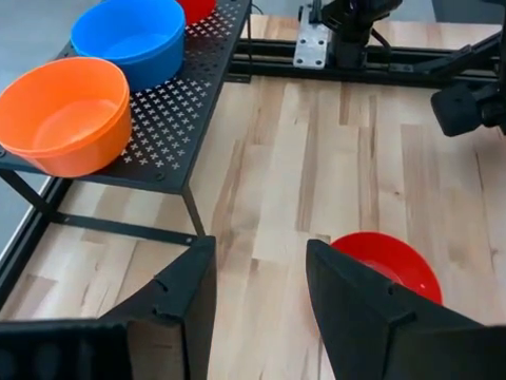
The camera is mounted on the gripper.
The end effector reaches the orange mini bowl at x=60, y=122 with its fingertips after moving 18.2 centimeters left, 0.6 centimeters up and 24.2 centimeters forward.
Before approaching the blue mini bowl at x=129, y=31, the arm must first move 13.5 centimeters left and 9.8 centimeters up.
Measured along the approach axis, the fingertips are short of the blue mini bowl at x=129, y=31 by 34.4 centimeters.
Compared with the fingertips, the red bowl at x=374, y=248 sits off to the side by 14.0 centimeters right.
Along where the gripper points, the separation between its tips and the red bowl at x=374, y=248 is 22.7 centimeters.
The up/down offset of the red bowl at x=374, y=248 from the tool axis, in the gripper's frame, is 12.5 centimeters down.
